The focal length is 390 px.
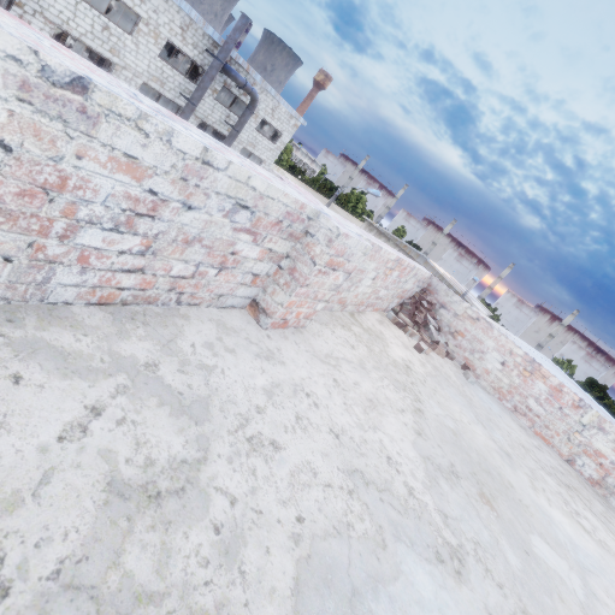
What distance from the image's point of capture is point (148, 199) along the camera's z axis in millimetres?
1381

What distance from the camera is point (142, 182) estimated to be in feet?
4.31

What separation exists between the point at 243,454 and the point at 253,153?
30.7 meters

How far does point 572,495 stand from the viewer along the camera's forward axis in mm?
4318

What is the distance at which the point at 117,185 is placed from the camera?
126 cm

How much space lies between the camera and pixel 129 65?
737 inches

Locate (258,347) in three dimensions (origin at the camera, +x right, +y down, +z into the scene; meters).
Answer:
(-0.29, 0.22, 2.24)

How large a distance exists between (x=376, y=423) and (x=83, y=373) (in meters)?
1.75

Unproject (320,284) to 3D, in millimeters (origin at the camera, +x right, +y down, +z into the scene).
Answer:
(88, -161, 2568)

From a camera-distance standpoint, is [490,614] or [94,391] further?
[490,614]

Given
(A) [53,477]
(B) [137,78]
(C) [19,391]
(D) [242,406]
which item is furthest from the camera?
(B) [137,78]

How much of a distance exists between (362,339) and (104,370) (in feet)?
8.83

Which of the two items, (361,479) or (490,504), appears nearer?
(361,479)

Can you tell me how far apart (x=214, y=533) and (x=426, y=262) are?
43871 millimetres

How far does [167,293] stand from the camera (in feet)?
6.09

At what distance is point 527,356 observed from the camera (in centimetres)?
573

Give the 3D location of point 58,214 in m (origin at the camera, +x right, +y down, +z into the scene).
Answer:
(-0.79, -0.30, 1.19)

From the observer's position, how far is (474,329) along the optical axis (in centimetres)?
605

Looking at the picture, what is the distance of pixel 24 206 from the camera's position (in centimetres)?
110

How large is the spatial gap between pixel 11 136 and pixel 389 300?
468 cm

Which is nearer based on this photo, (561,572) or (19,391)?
(19,391)

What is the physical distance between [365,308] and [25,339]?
149 inches

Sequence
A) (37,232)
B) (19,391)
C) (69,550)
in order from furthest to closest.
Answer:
(37,232), (19,391), (69,550)
